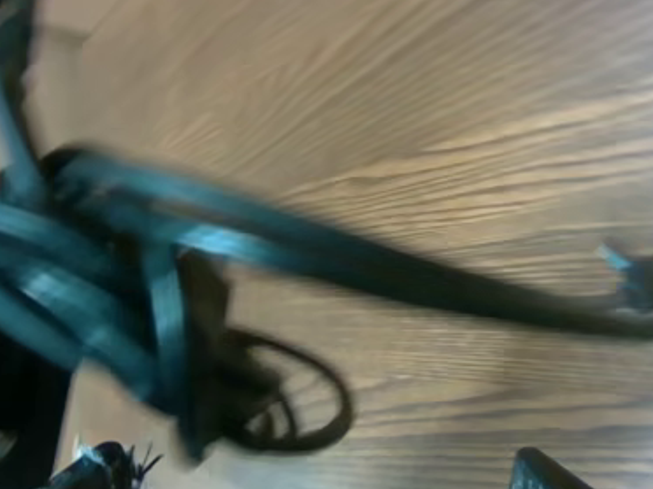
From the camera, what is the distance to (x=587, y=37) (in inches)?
12.63

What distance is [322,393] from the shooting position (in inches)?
18.82

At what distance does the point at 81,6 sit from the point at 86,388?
60.8 centimetres

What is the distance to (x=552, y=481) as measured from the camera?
0.078 meters

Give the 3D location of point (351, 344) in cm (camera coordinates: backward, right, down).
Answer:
(-45.3, 2.0, 8.0)

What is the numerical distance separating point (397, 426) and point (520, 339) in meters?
0.122

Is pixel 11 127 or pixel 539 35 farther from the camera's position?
pixel 539 35

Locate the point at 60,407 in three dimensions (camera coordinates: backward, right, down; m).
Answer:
(-0.148, -0.070, 0.043)

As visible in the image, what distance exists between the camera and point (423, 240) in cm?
40.2

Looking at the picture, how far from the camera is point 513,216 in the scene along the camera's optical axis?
35.0 centimetres

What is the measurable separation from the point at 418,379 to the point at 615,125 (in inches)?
8.09

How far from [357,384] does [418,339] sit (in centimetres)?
7.4

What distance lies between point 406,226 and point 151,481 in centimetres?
52.3

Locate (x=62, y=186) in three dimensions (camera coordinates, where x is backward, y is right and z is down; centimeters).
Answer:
(-9.9, -4.6, -1.0)

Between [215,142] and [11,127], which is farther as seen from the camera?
[215,142]

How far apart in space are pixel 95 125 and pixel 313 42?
1.852 ft

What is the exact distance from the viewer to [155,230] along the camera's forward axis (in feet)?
0.292

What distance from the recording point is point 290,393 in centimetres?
51.0

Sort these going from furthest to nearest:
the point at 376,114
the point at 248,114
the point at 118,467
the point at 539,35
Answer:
the point at 248,114
the point at 376,114
the point at 539,35
the point at 118,467

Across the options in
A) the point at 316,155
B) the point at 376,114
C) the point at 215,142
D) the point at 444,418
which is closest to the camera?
the point at 444,418

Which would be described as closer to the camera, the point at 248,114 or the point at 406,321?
the point at 406,321

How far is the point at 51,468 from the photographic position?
0.487ft

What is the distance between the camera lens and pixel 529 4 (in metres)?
0.349
